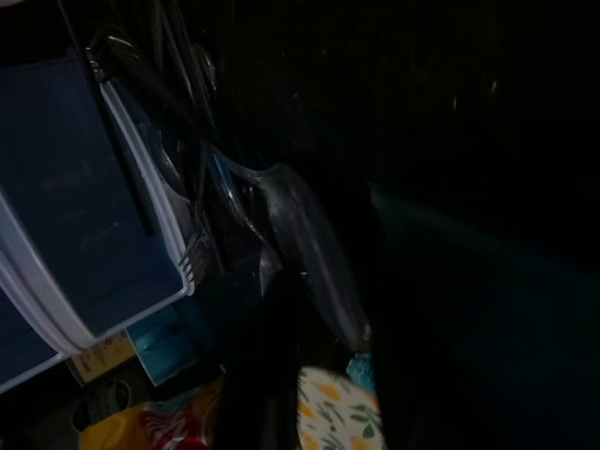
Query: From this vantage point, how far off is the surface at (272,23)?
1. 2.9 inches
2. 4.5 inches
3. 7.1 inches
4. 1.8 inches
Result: 2. 4.5 inches
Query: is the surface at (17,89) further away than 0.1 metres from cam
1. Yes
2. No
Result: 1. Yes
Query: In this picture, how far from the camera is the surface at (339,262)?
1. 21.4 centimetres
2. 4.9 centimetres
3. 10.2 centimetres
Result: 3. 10.2 centimetres
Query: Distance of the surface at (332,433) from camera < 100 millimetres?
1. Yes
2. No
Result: 2. No
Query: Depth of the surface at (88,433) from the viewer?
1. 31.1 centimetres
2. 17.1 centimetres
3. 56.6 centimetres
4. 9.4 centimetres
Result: 1. 31.1 centimetres
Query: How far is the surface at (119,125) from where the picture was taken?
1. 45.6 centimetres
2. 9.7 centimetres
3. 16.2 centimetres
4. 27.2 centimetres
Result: 4. 27.2 centimetres
